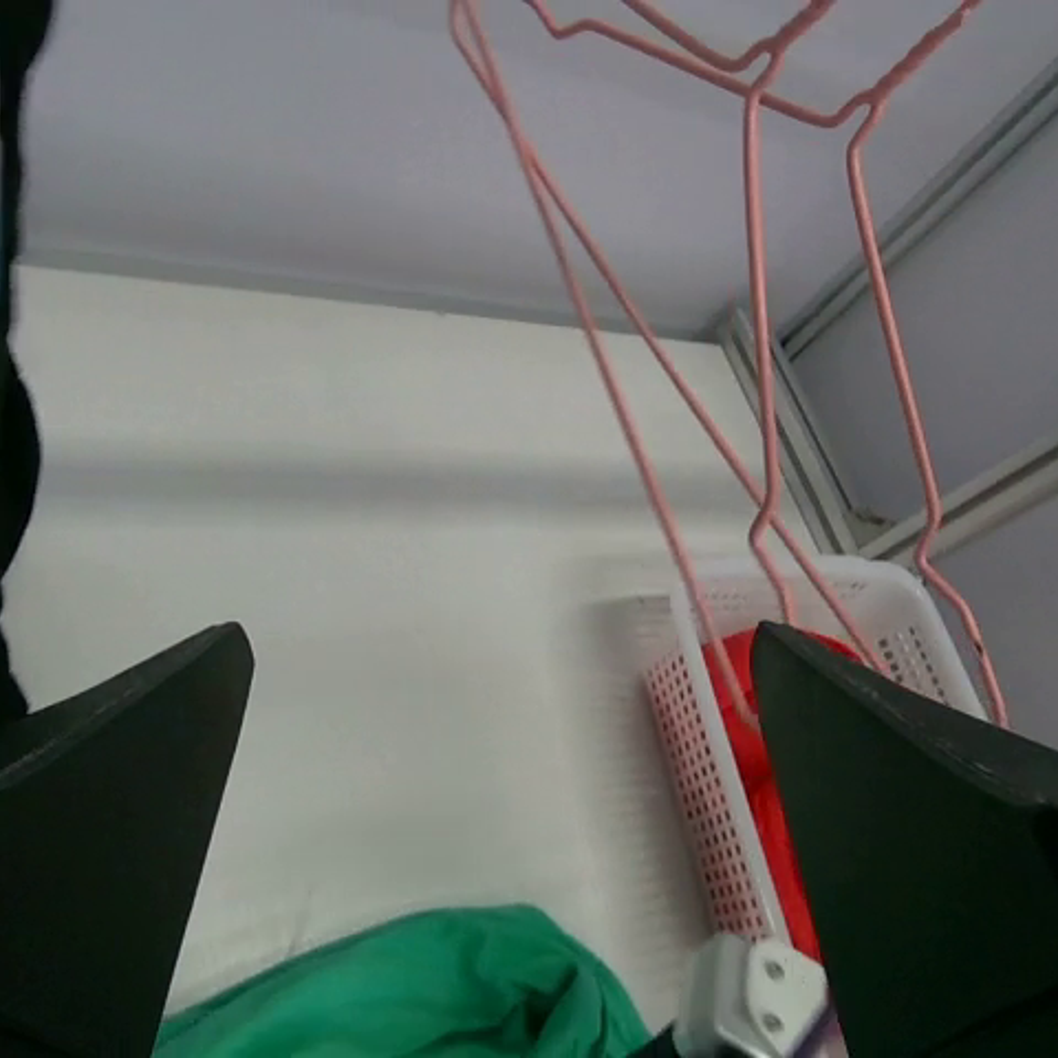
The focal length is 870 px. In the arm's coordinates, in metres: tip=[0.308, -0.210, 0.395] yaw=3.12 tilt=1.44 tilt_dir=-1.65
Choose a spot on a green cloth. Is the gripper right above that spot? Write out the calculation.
Green cloth: at (481, 981)
Going straight down, the gripper lands at: (215, 918)
Error right in the image: about 0.145 m
Error up in the image: about -0.027 m
Image right, in the arm's axes = (cos(yaw), sin(yaw)) = (cos(3.12), sin(3.12)) = (-1.000, 0.022)
Image up, in the arm's axes = (-sin(yaw), cos(yaw)) = (-0.022, -1.000)
Move = error right * image right + error up * image up = 0.145 * (-1.000, 0.022) + (-0.027) * (-0.022, -1.000) = (-0.144, 0.030) m
New position = tip + move = (0.308, -0.210) + (-0.144, 0.030) = (0.164, -0.180) m
Distance to move = sqrt((-0.144)^2 + 0.030^2) = 0.147 m
Lined up (within 0.02 m)? 0.147 >= 0.02, so no
